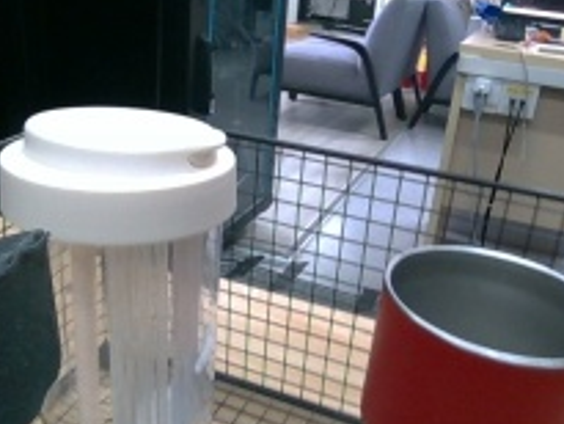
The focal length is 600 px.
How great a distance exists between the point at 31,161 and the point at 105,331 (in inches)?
2.58

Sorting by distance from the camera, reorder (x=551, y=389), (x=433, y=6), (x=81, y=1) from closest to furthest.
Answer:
(x=551, y=389)
(x=81, y=1)
(x=433, y=6)

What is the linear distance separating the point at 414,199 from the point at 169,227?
219.9 cm

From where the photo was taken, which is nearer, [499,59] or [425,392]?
[425,392]

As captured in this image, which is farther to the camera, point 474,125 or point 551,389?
point 474,125

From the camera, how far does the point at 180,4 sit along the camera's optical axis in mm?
1348

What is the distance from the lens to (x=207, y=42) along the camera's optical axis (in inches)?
57.90

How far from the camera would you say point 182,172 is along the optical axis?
20.6 centimetres

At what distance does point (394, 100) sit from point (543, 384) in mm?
3558

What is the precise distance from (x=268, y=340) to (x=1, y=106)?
50.17 inches

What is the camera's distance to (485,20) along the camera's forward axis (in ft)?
5.841

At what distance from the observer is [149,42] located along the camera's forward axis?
1349 millimetres

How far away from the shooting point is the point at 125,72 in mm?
1395

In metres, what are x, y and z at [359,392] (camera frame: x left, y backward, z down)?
(-0.049, -0.378, 0.115)

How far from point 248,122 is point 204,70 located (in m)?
0.434

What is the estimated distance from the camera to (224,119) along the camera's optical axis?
1.728m

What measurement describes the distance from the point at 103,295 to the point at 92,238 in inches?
1.02

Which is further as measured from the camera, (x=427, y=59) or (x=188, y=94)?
(x=427, y=59)

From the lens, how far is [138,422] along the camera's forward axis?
0.774 ft

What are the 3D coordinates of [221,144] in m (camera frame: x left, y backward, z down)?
(0.021, -0.211, -0.024)

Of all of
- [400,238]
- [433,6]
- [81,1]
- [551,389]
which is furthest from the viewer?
[433,6]

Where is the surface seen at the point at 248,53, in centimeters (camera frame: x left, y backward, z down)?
(9.7, -178.2, -47.1)

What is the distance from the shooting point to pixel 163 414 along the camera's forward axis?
0.784 ft
